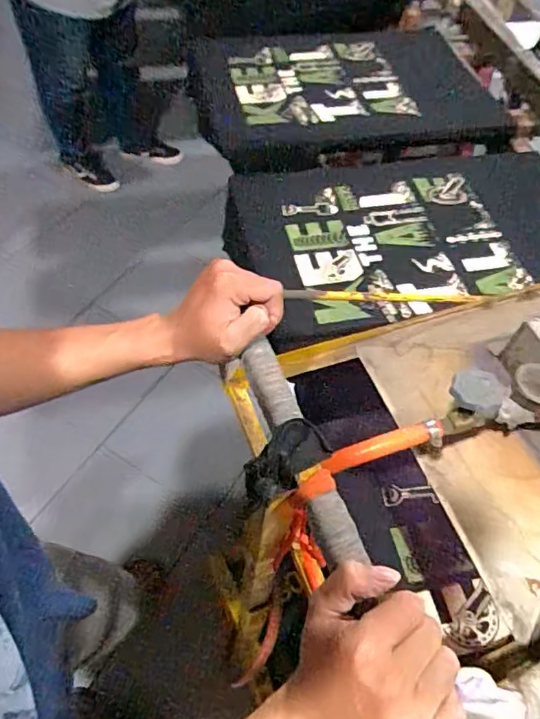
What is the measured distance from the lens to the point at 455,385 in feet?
1.41

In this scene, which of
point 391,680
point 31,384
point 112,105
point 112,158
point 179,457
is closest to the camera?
point 391,680

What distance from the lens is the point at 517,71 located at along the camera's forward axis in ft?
3.80

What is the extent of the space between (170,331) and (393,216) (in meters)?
0.53

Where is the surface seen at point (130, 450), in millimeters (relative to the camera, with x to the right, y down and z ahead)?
(-456, 297, 1707)

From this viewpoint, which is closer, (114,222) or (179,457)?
(179,457)

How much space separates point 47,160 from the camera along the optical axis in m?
2.15

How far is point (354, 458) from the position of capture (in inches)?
17.75

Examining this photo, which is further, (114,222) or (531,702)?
(114,222)

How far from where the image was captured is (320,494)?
383mm

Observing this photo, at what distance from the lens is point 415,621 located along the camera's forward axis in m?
0.32

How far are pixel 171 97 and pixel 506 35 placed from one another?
4.051 feet

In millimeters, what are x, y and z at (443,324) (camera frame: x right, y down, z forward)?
(218, -44, 659)

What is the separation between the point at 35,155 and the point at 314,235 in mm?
1793

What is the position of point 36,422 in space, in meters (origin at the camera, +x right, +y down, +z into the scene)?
(-0.758, 0.204, 1.702)

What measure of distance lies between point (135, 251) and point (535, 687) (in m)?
2.15

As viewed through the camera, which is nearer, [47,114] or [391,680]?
[391,680]

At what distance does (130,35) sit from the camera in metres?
1.76

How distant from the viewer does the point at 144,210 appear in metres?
2.26

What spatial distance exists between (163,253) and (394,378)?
1.81m

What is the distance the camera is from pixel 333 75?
1.10 meters

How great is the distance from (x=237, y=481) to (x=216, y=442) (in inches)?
5.69

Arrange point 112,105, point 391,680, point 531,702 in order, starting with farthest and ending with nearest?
point 112,105 > point 531,702 > point 391,680
